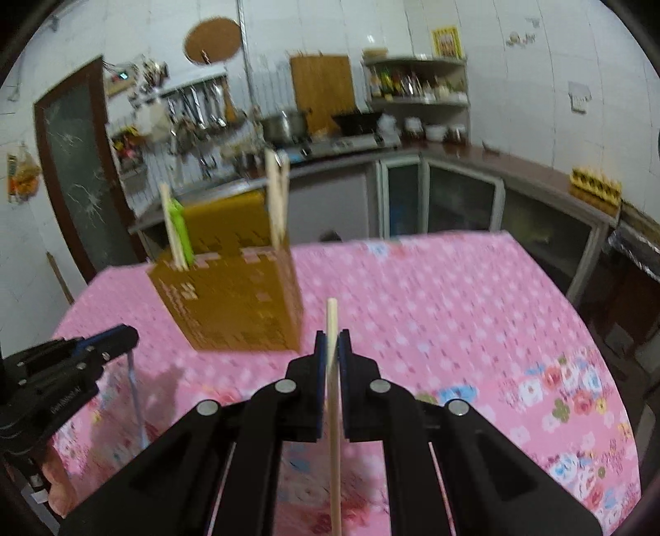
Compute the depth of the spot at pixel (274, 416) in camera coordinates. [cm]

Somewhere near 6.2 cm.

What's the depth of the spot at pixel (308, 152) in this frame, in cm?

Looks like 108.6 cm.

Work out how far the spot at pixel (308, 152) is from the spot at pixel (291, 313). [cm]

They're about 101.7 cm apart.

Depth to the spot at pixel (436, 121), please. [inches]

Its depth is about 62.5 in.

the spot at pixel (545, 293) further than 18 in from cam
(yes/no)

No.

